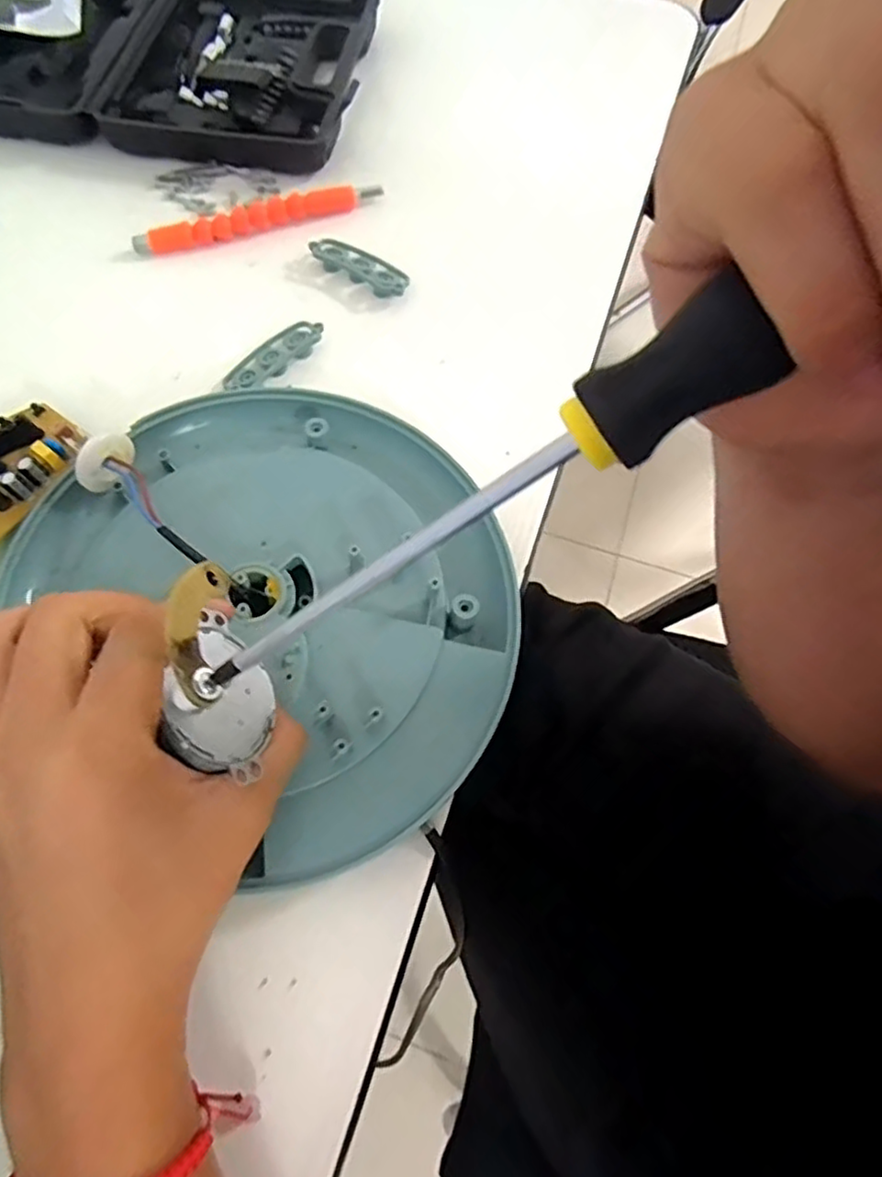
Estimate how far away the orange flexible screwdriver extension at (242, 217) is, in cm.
43.9
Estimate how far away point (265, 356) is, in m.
0.388
